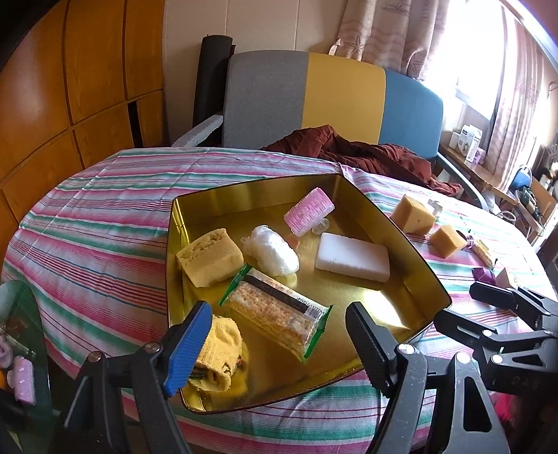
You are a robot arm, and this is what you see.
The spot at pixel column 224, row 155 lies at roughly 51.3 cm from the camera.
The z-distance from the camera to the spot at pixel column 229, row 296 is 20.3 cm.
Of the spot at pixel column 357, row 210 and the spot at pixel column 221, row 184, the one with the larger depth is the spot at pixel column 221, row 184.
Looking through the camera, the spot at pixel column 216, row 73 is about 87.1 cm away.
